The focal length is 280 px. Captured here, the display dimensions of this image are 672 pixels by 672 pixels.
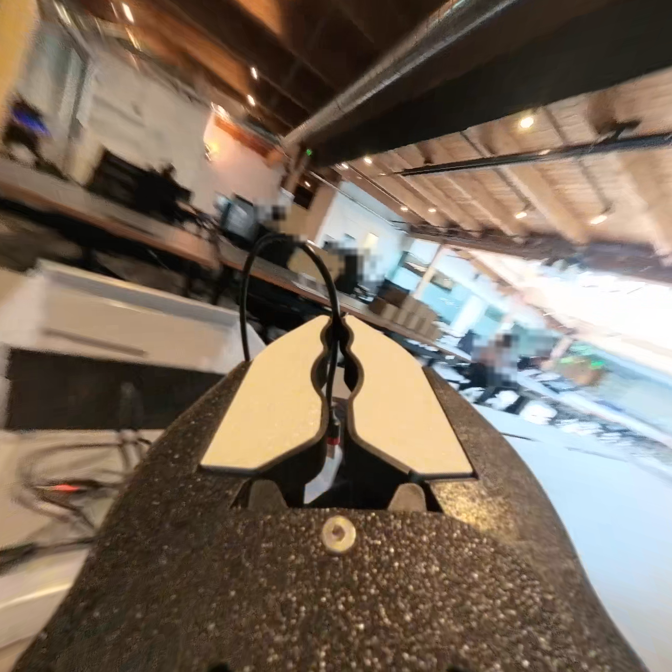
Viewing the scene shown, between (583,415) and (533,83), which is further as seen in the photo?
(583,415)

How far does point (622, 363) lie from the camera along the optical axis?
16.383 ft

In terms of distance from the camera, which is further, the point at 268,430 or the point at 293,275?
the point at 293,275

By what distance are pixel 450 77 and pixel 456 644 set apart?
11.889 feet

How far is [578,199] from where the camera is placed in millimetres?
4343

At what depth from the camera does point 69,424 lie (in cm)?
23.8

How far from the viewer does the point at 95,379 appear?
22.9 cm

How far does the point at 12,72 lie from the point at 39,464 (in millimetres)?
429

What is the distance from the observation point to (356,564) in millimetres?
46

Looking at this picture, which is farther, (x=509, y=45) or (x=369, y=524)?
(x=509, y=45)

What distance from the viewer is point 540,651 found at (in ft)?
0.13

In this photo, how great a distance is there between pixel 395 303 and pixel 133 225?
198.9cm

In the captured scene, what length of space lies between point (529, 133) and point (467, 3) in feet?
8.22

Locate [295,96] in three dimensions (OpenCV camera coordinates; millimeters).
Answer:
(-667, -3954, 4653)

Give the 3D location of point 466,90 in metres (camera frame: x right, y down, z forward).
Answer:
(1.068, -2.016, 2.315)

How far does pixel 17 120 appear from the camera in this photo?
12.596ft

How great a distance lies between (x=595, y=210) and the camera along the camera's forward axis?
14.388ft

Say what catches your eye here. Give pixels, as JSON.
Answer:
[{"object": "black USB cable", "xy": [243, 291]}]
